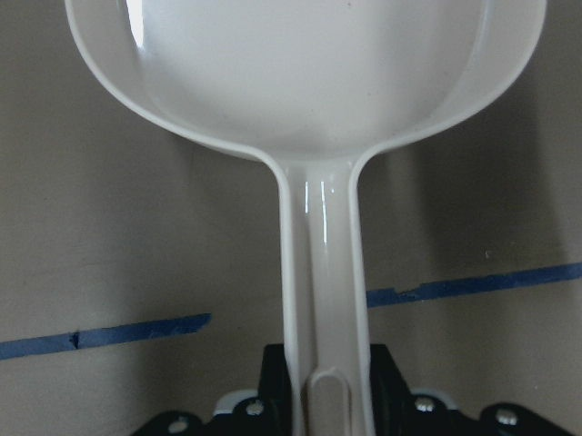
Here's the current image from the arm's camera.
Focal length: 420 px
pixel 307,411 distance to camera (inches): 5.5
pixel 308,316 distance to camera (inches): 5.8
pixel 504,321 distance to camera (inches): 10.3
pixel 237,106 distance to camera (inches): 8.7
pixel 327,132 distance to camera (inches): 8.9
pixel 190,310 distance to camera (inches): 9.8
